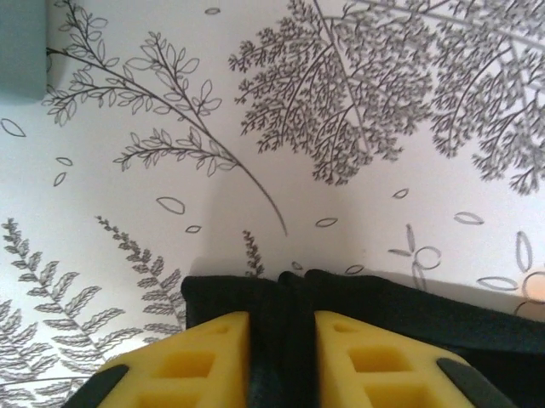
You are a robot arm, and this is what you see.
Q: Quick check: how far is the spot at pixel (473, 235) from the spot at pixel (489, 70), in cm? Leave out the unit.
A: 4.3
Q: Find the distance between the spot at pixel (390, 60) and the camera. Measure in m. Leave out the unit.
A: 0.086
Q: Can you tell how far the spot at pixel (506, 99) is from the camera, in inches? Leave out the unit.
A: 3.4
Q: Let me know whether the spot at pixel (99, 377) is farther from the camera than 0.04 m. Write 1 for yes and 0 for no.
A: 1
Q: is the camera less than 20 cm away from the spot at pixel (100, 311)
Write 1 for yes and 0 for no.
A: 1
